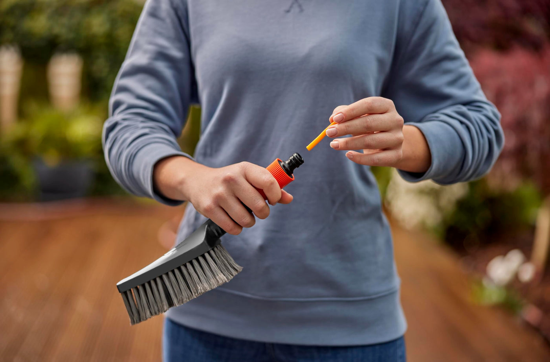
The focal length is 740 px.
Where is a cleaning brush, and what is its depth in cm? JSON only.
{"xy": [189, 264], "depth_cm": 94.8}
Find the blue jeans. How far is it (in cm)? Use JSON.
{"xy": [266, 352], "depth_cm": 102.2}
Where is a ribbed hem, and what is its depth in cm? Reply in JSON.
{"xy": [295, 319], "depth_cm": 99.8}
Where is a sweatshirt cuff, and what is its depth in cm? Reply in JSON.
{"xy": [439, 151], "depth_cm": 96.9}
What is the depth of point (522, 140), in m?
2.203
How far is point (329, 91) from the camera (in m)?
0.983
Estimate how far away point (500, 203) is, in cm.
334.3
